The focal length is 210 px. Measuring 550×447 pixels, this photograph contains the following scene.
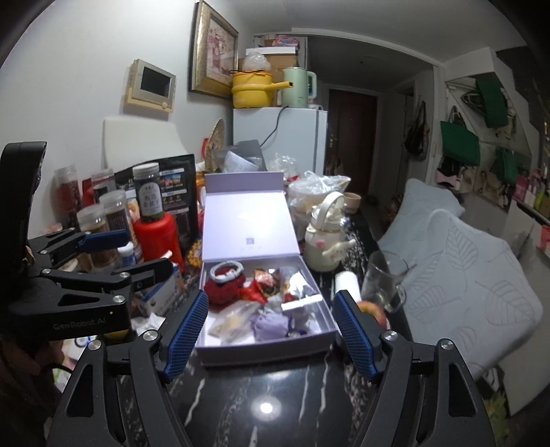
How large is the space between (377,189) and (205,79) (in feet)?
11.136

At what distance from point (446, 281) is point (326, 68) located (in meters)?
3.031

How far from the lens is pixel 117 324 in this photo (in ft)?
0.286

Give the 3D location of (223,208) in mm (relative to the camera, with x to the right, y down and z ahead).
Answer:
(-123, -68, 539)

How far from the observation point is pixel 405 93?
2.028 meters

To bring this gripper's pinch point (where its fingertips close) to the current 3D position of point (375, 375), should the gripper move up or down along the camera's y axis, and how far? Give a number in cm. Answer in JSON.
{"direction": "down", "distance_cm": 1.9}

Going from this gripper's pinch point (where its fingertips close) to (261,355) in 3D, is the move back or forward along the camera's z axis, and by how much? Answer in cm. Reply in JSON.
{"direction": "forward", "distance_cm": 16.0}

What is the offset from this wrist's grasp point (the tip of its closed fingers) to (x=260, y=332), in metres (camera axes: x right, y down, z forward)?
(-0.019, 0.124, 0.194)

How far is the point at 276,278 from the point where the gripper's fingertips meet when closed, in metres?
0.290

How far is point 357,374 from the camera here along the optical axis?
0.268 meters

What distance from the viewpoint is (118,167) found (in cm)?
44.3

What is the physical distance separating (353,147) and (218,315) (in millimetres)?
3807

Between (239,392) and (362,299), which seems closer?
(239,392)

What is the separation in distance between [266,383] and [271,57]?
1.468 meters

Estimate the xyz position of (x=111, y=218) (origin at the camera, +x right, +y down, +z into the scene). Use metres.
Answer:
(-0.293, -0.030, 0.310)

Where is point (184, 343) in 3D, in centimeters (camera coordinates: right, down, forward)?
(-4.0, 5.0, 8.3)

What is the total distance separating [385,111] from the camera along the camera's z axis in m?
2.750

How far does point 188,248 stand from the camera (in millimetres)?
537

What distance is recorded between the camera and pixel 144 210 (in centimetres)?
37.7

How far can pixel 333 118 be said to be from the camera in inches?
127.57

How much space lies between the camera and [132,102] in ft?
1.389

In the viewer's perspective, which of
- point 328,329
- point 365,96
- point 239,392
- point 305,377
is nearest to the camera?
point 239,392

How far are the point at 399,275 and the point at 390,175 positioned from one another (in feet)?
10.408

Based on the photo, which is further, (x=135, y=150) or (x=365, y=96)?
(x=365, y=96)

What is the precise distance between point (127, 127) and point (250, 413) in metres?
0.722

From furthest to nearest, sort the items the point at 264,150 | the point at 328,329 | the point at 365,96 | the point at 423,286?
1. the point at 365,96
2. the point at 264,150
3. the point at 423,286
4. the point at 328,329
